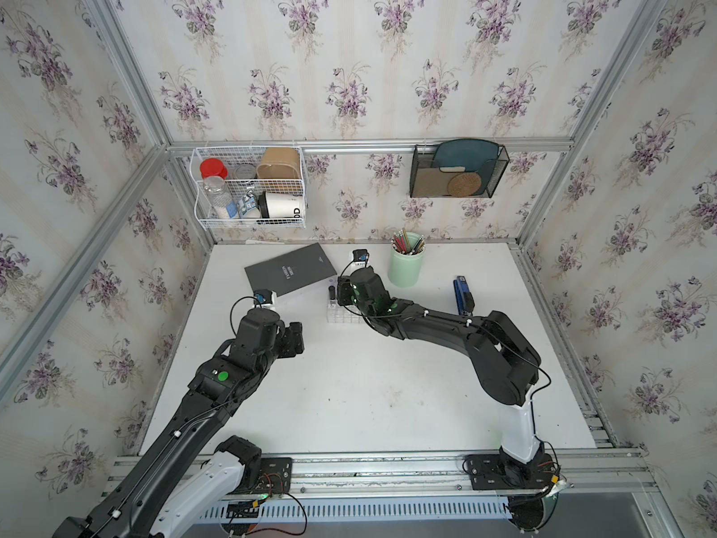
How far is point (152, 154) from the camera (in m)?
0.904
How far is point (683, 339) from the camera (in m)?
0.691
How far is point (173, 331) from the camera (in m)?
1.021
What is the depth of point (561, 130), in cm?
96.0
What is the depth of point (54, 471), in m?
0.622
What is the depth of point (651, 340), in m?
0.760
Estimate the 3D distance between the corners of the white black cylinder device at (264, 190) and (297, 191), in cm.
9.7
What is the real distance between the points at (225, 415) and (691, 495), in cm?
92.8
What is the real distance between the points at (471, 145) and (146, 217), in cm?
92.5
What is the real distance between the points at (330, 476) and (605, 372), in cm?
77.8
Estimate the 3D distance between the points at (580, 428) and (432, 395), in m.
0.372
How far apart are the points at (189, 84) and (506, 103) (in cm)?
85.3
